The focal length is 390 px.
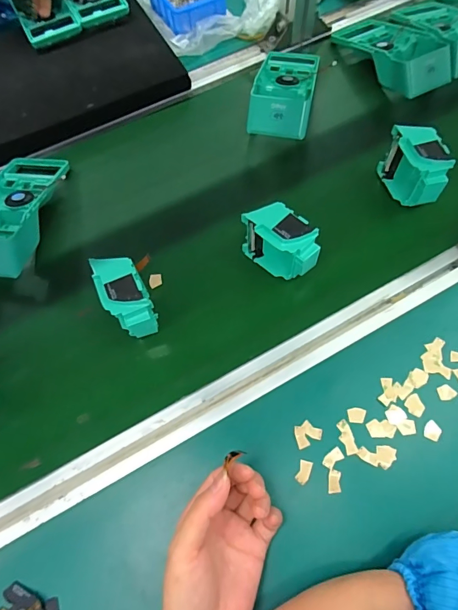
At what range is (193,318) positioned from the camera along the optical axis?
1.429 ft

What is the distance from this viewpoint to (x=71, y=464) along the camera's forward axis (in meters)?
0.375

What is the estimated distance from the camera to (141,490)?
36.5cm

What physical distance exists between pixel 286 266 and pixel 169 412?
0.204 meters

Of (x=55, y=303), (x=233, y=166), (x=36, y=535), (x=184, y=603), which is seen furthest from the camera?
(x=233, y=166)

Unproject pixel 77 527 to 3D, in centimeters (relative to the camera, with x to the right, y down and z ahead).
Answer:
(-13.7, 20.2, 35.3)

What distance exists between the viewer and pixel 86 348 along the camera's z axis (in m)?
0.418

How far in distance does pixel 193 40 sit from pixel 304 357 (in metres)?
0.528

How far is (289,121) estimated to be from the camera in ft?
1.662

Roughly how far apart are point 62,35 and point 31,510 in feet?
2.137

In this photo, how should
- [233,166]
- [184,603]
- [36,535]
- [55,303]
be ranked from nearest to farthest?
[184,603], [36,535], [55,303], [233,166]

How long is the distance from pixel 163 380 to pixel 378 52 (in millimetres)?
529

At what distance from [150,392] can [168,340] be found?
0.188 feet

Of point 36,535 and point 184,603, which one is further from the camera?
point 36,535

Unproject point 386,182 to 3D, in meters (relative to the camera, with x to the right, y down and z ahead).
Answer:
(0.201, -0.156, 0.499)

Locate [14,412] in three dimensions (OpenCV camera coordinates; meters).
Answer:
(-0.221, 0.111, 0.402)

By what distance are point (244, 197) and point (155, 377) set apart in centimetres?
25.2

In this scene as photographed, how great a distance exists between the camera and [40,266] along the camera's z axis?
47.2cm

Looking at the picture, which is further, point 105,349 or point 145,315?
point 105,349

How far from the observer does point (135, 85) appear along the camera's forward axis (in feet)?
1.829

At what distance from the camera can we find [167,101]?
589mm

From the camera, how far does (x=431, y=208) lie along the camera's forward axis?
488mm

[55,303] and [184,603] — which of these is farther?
[55,303]
